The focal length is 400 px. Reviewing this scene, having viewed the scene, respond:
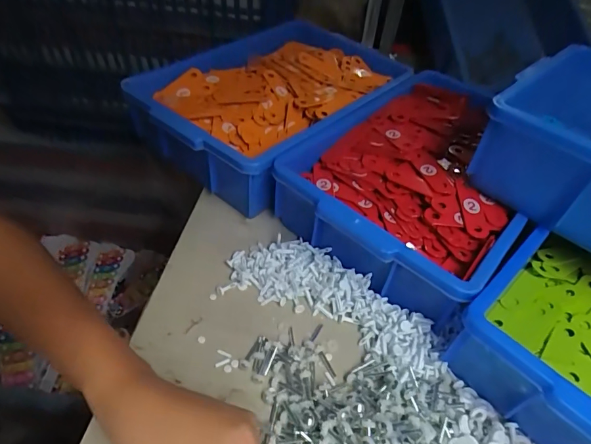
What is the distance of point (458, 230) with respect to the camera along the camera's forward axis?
0.41 metres

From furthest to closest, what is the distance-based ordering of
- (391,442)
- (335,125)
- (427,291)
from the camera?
(335,125), (427,291), (391,442)

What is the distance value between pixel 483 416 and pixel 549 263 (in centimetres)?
18.0

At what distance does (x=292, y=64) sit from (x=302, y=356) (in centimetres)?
40.5

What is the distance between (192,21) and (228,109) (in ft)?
1.44

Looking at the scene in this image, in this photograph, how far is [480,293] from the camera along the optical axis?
1.096 ft

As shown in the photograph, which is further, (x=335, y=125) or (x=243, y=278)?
(x=335, y=125)

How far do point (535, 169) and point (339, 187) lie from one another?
0.20 meters

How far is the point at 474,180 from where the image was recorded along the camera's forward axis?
0.43 meters

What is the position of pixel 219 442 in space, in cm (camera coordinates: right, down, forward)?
(-4.5, 13.2, 23.8)

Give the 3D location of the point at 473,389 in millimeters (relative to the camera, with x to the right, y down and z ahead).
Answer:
(168, 158, 375)

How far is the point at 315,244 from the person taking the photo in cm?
45.3

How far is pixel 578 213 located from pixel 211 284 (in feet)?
1.19

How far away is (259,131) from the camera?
509mm

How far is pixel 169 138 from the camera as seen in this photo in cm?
47.7

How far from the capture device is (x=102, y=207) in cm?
113.3

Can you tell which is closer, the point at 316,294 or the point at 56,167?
the point at 316,294

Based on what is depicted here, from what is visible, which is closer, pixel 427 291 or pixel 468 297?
pixel 468 297

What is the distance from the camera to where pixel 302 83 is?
56.6cm

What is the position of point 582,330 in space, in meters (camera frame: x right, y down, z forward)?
(0.271, 0.102, 0.375)

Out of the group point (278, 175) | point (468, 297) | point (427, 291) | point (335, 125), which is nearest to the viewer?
point (468, 297)

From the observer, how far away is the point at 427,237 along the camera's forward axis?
41.0 centimetres

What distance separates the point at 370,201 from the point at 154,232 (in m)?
0.86
